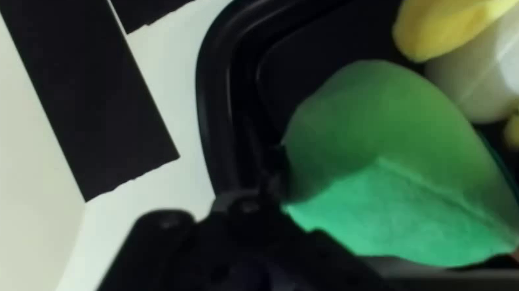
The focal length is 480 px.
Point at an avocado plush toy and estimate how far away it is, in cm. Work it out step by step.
Position in the image: (402, 188)
Edges: (284, 145), (506, 177)
Size in the image = sqrt((506 - 284)^2 + (177 - 145)^2) = 224 px
True size: about 6.8 cm
Distance from the camera = focal length * true size / size in the image = 480 * 6.8 / 224 = 14.6 cm
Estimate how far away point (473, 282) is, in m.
0.094
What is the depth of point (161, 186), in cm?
21.4
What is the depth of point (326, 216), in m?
0.148
